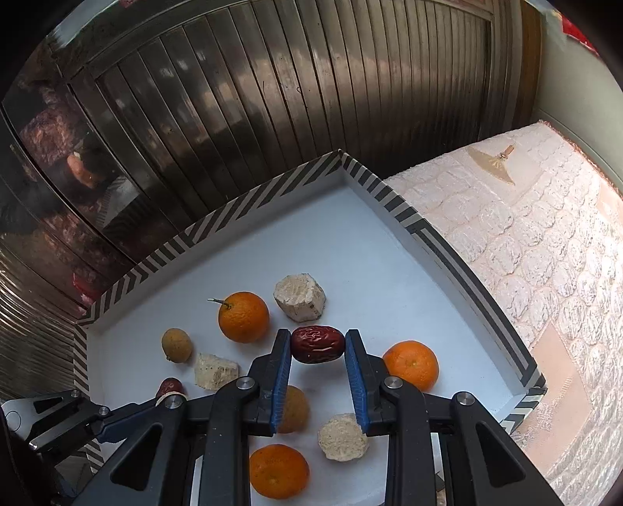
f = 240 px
Give a pixel on a wrinkled red date, and its distance along the optical axis in cm.
(317, 345), 11.1 cm
